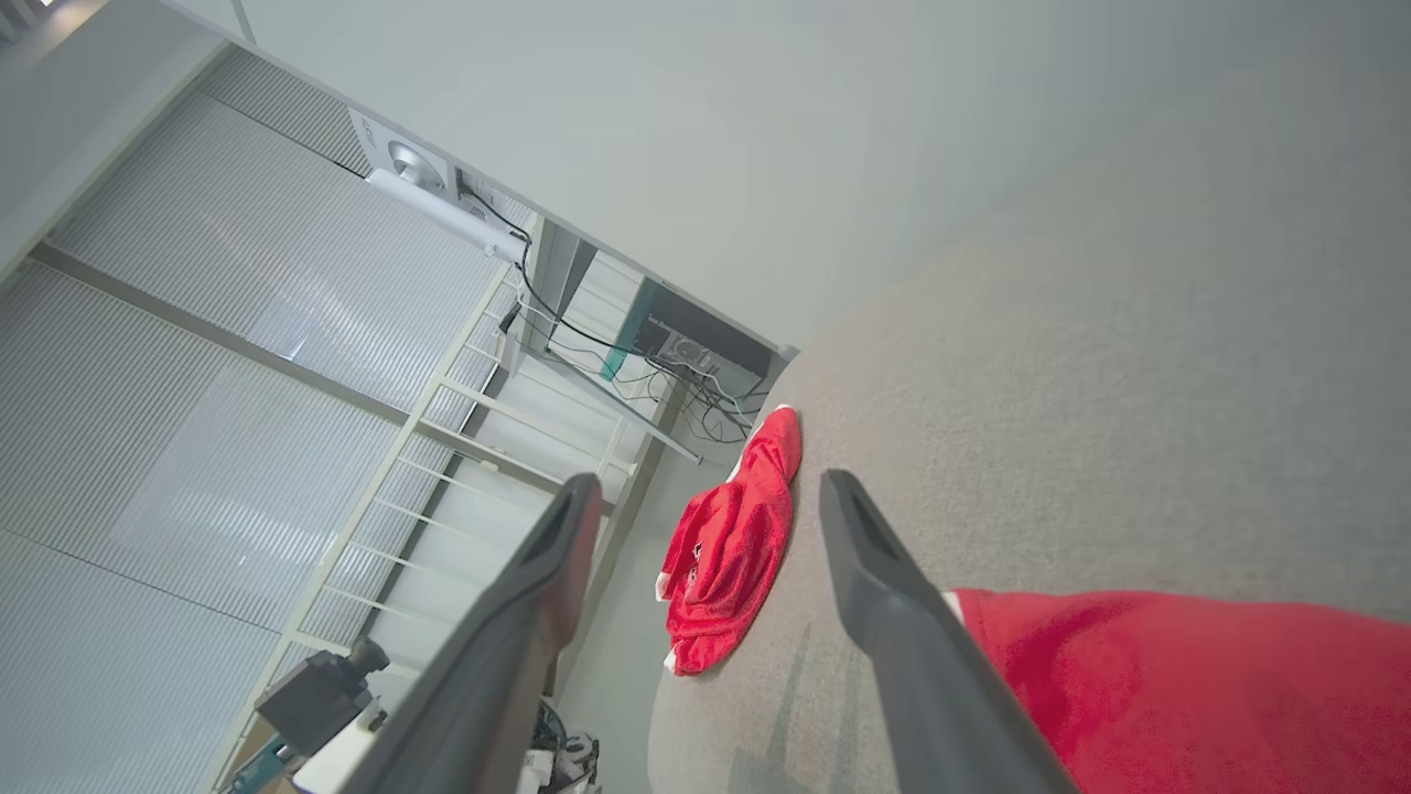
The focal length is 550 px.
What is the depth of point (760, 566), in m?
0.394
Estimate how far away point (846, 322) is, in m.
0.582
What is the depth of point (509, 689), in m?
0.065
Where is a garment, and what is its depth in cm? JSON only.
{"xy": [732, 530], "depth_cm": 41.3}
